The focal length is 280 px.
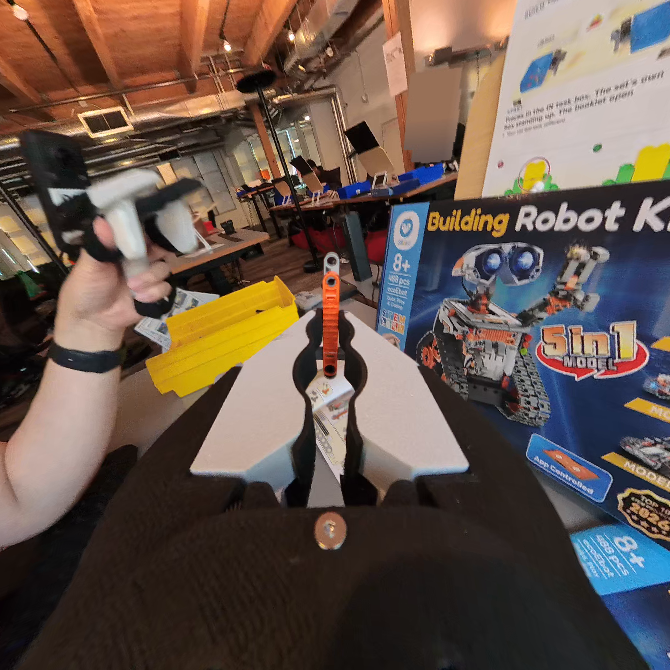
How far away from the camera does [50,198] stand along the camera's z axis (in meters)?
0.275

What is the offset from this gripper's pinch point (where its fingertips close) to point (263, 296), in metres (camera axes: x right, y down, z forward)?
(-0.180, -0.083, 0.558)

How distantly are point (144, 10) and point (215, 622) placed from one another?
615.4 centimetres

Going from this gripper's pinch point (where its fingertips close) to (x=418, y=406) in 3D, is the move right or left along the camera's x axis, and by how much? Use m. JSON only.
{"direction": "right", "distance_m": 0.025}

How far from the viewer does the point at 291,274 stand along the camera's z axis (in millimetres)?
3726

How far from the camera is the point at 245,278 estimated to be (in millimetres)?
4153

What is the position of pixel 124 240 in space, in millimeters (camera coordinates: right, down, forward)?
(-180, -81, 241)

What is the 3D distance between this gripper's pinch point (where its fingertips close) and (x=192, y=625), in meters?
0.127

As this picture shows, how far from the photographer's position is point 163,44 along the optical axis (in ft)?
14.397

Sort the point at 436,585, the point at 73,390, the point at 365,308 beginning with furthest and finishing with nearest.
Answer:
the point at 365,308 > the point at 73,390 > the point at 436,585

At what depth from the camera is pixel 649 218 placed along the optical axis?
17.1 cm

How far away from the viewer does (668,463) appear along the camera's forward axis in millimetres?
173

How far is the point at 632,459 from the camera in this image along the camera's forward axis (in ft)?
0.612

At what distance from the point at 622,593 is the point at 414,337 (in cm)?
24.6

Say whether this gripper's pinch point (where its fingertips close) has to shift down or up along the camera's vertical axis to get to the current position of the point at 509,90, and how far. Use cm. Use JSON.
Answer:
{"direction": "up", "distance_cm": 24.2}

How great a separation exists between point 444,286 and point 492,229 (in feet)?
0.226

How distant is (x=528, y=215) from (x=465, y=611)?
0.268m

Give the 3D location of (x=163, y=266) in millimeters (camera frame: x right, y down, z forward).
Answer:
(-184, -73, 301)

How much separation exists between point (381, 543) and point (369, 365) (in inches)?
2.11

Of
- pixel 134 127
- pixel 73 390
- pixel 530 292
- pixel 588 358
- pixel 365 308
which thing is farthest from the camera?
pixel 134 127

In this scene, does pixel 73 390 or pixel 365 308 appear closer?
pixel 73 390

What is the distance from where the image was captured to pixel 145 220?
28.7cm

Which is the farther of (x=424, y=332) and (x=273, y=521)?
(x=424, y=332)

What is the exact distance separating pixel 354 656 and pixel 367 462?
0.117ft

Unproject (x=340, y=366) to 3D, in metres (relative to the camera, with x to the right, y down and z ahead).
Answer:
(0.009, 0.052, 0.455)

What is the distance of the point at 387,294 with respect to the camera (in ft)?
1.248

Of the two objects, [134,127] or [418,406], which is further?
[134,127]
